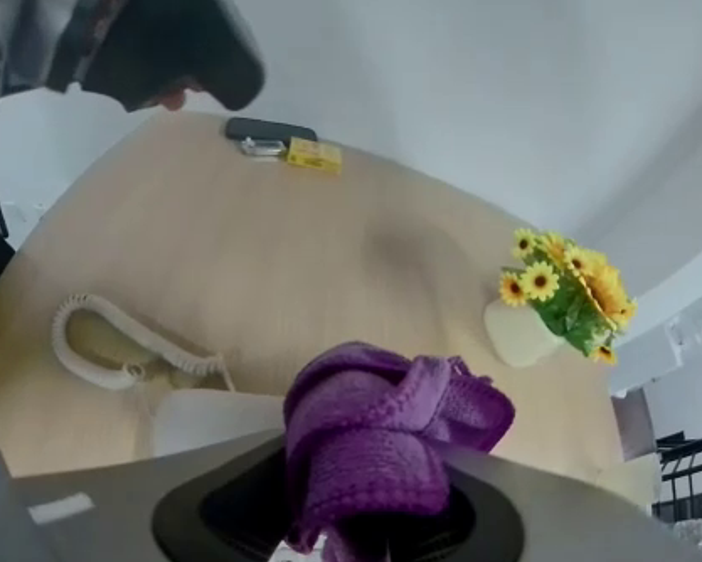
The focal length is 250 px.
(1) What is the distance between the camera and the cloth at (384, 441)? Tell me briefly.
Solution: Roughly 6 cm.
(2) Estimate the distance between the camera and the point at (399, 283). Tell me briefly.
Solution: Maybe 32 cm.
(3) Can you tell if the point at (524, 445) is closer to the camera than the point at (425, 261)? Yes or no?
Solution: Yes
(4) Measure how far the cloth at (384, 441) and the point at (524, 445) are from each other. Tell me briefly.
Solution: 32 cm
(5) depth from camera for the point at (381, 177)
Tell me briefly.
Solution: I'd say 48 cm.
(6) Work out how far the point at (460, 201) is from the camera's viewpoint. Tell me briefly.
Solution: Approximately 55 cm.
(7) Calculate the distance from the point at (460, 201) to the point at (399, 283). Tell me briefly.
Solution: Estimated: 35 cm.
